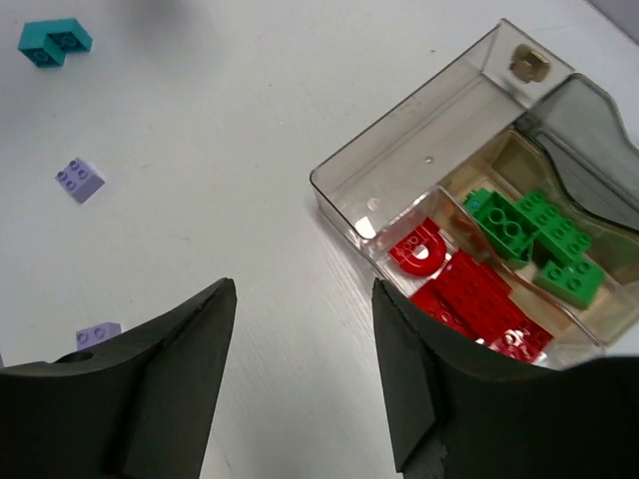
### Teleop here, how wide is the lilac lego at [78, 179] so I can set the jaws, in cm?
4 centimetres.

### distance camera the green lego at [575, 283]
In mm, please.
312 millimetres.

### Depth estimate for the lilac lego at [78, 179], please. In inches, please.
16 inches.

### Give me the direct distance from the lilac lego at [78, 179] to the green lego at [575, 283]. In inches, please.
19 inches.

